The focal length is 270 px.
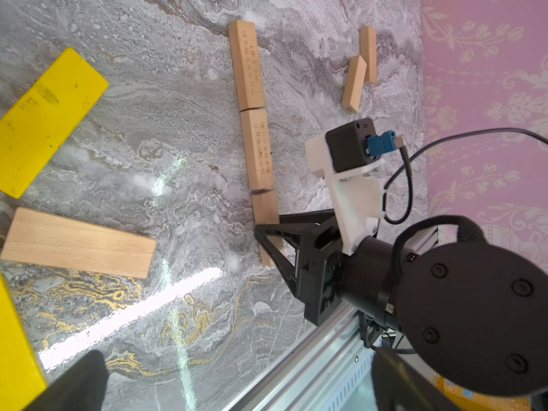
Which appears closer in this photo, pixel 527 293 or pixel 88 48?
pixel 527 293

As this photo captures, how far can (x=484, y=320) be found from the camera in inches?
5.04

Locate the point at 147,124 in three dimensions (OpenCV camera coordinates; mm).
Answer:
(-102, -61, 209)

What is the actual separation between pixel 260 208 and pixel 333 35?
262 mm

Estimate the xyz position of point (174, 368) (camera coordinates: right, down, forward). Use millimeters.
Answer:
(-90, 136, 236)

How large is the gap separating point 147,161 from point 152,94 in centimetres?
5.1

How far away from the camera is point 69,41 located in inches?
6.59

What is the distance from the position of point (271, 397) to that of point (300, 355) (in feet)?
0.203

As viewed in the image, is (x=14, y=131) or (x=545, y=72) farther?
(x=545, y=72)

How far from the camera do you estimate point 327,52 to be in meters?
0.384

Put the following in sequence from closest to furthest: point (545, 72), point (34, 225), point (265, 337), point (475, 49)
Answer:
point (34, 225) → point (265, 337) → point (545, 72) → point (475, 49)

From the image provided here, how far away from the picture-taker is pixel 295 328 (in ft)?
1.178

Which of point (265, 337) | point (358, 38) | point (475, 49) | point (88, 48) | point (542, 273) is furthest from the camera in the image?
point (475, 49)

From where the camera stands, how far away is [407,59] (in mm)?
585

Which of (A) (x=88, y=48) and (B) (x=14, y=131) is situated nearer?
(B) (x=14, y=131)

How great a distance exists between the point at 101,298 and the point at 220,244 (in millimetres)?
112

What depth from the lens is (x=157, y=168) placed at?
0.217m

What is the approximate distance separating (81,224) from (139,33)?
0.470 ft

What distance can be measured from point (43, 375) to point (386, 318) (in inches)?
9.48

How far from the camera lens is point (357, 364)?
479 millimetres

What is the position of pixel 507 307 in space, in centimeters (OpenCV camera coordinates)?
(9.4, 3.9, 12.6)

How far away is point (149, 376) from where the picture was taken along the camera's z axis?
0.720 ft

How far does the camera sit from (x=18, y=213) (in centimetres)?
14.1
